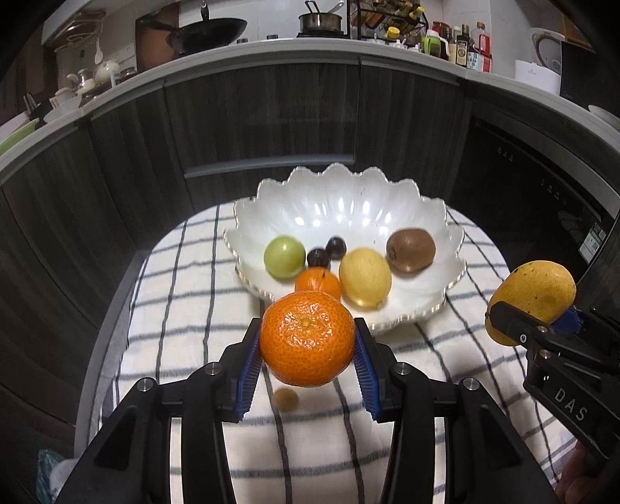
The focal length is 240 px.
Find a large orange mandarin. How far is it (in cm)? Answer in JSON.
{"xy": [306, 342], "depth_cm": 9.0}
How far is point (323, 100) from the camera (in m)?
0.587
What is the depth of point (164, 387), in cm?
6.5
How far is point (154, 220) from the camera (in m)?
0.832
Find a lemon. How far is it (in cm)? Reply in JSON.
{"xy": [364, 273], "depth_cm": 22.9}
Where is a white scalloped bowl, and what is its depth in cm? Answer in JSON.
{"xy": [310, 207], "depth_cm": 36.5}
